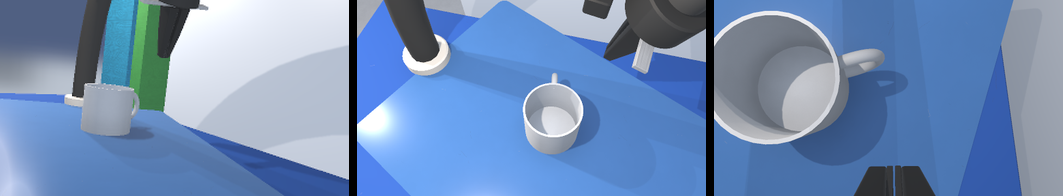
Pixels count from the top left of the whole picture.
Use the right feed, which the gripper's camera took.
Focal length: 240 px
Q1. Distance of the mug at x=781, y=77 from the lens, in mm? Number only.
A1. 240

Q2. What left-right shift would put the TCP in line with the mug at x=781, y=77, in mm? Number only. Count right as positive.
A2. -110

Q3. How far should the fingers shift up or down, in the wrist frame, to be in line with the mug at x=781, y=77, in mm? Number only. Positive means down.
A3. -11

